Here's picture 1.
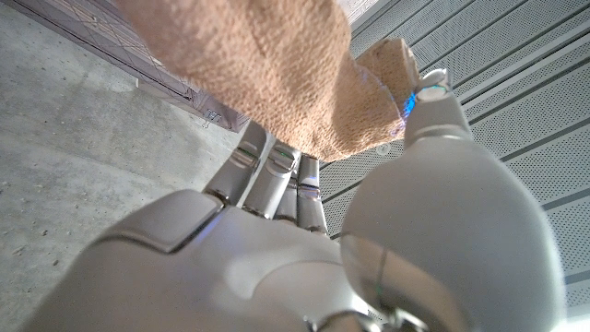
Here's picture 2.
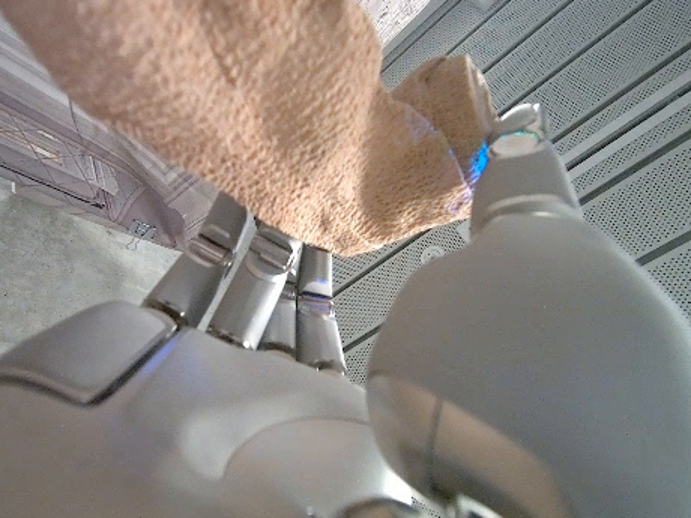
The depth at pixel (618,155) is 105.0 cm.
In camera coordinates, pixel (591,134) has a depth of 109.9 cm.
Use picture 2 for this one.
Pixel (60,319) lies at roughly 55.2 cm from the camera.
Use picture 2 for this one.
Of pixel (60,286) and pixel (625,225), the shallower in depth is pixel (60,286).
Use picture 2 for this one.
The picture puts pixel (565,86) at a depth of 118.3 cm.
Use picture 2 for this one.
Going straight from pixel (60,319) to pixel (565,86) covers 148.8 cm.
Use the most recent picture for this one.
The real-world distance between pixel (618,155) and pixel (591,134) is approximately 9.4 cm.
